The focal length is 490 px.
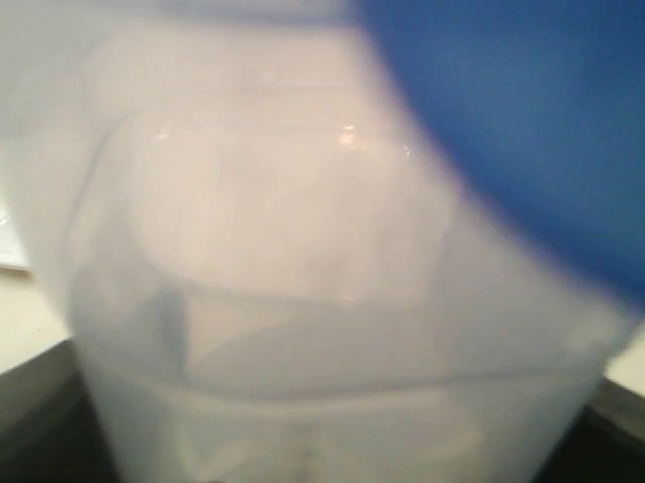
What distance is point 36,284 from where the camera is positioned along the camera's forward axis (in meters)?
0.246

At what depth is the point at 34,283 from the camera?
9.70 inches

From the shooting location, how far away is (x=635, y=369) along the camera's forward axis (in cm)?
20.0

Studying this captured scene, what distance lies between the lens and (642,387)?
0.192 meters
